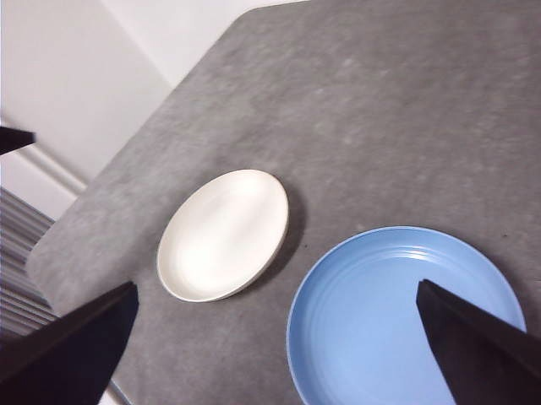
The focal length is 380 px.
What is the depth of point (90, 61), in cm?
129.3
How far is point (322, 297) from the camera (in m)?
0.39
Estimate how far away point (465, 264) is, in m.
0.34
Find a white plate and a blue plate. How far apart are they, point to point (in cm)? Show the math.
White plate: at (222, 238), depth ≈ 51.5 cm
Blue plate: at (359, 349), depth ≈ 35.3 cm
Offset in the image plane ≈ 17.3 cm
Depth offset = 51.5 - 35.3 = 16.2 cm
Distance = √(offset in the image plane² + depth offset²) = √(17.3² + 16.2²) = 23.7 cm
